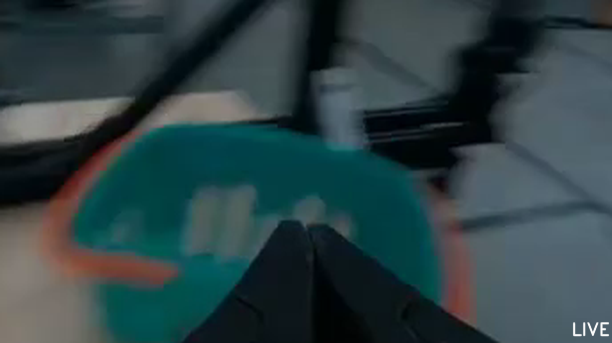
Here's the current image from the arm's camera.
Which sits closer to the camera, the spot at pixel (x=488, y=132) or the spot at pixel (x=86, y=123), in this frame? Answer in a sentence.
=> From the camera's viewpoint, the closer of the spot at pixel (x=488, y=132) and the spot at pixel (x=86, y=123) is the spot at pixel (x=86, y=123).
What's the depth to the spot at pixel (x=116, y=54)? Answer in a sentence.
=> The image puts the spot at pixel (x=116, y=54) at a depth of 260.5 centimeters.
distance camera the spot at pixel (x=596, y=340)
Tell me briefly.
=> The spot at pixel (x=596, y=340) sits 167.2 centimeters from the camera.
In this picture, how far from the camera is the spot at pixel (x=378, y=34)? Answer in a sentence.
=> The distance between the lens and the spot at pixel (x=378, y=34) is 361.9 centimeters.
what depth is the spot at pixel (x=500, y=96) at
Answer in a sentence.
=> The image puts the spot at pixel (x=500, y=96) at a depth of 68.7 centimeters.
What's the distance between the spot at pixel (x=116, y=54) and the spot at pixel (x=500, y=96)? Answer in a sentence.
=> The Euclidean distance from the spot at pixel (x=116, y=54) to the spot at pixel (x=500, y=96) measures 226.3 centimeters.
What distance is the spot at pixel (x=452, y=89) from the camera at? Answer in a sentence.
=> By my estimate, the spot at pixel (x=452, y=89) is 69.9 centimeters from the camera.
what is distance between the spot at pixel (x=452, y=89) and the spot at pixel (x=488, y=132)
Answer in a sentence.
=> Taking depth into account, the spot at pixel (x=452, y=89) and the spot at pixel (x=488, y=132) are 6.8 centimeters apart.
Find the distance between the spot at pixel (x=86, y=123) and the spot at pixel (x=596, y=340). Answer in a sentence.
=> In the real scene, the spot at pixel (x=86, y=123) and the spot at pixel (x=596, y=340) are separated by 157.7 centimeters, point to point.
